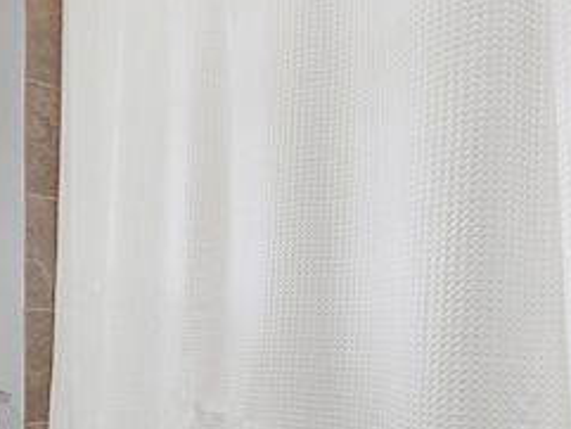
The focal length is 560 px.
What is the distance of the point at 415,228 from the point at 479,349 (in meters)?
0.18

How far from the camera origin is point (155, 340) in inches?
46.4

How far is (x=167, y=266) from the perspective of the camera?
117 centimetres

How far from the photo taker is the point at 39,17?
170 cm

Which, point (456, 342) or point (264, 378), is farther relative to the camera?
point (264, 378)

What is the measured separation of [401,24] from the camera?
894 millimetres

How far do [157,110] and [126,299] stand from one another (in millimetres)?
429

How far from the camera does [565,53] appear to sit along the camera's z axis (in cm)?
71

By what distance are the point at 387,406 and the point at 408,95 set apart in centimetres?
43

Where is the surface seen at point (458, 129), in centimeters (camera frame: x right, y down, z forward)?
(20, -9, 80)

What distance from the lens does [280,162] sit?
39.3 inches

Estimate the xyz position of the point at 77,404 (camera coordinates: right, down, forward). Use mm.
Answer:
(-557, 503, 1354)

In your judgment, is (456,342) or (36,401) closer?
(456,342)

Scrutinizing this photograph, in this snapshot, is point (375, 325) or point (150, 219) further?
point (150, 219)

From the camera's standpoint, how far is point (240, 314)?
1004 millimetres

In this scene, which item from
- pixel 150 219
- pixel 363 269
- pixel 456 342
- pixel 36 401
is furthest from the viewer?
pixel 36 401

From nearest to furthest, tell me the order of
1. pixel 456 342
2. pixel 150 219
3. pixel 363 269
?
pixel 456 342 → pixel 363 269 → pixel 150 219

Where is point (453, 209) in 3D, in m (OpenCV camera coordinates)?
(0.20, 0.01, 0.78)

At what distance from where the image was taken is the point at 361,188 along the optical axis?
3.00 feet

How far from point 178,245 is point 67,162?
62 cm

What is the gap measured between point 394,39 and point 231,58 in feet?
1.17

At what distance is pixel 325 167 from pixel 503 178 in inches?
10.9

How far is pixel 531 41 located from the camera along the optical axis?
80 cm
